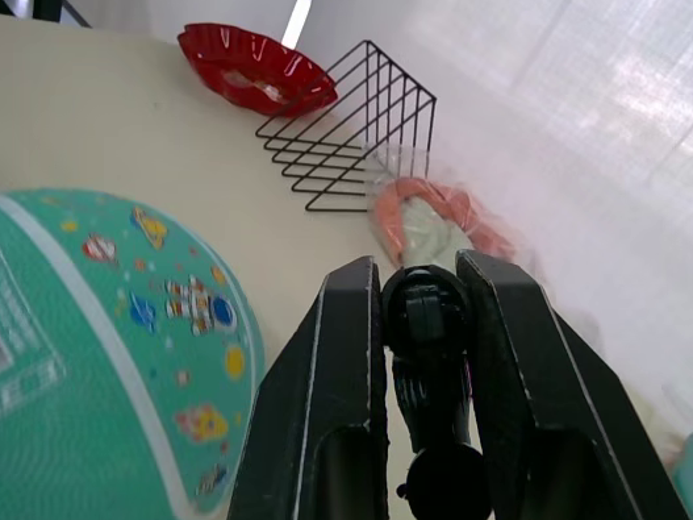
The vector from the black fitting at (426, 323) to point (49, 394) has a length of 14 centimetres.
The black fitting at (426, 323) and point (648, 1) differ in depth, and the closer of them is the black fitting at (426, 323).
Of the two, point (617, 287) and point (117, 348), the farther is point (617, 287).
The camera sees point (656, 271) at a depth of 64 centimetres.
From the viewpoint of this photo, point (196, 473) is 20 centimetres away.
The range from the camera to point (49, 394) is 17 centimetres.
